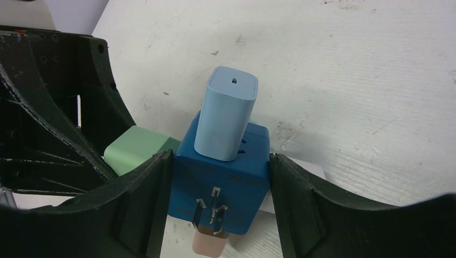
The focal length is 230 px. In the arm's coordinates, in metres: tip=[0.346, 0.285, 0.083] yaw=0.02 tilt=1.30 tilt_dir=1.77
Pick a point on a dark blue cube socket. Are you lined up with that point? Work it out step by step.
Dark blue cube socket: at (201, 173)
Where the gripper would land if lowered vertically: (221, 157)
Offset right in the picture: about -0.003 m
Offset up in the picture: about -0.013 m
Picture right, in the arm's axes = (cos(yaw), sin(yaw)) = (cos(0.02), sin(0.02)) = (1.000, 0.020)
Picture up, in the arm's axes = (-sin(yaw), cos(yaw)) = (-0.020, 1.000)
Move = offset right * picture right + offset up * picture up = -0.003 * (1.000, 0.020) + (-0.013) * (-0.020, 1.000) = (-0.003, -0.013) m
Goal = tip + move = (0.346, 0.285) + (-0.003, -0.013) = (0.343, 0.272) m
Length of the move = sqrt((-0.003)^2 + (-0.013)^2) = 0.013 m
Lined up (within 0.02 m)? 0.013 < 0.02, so yes
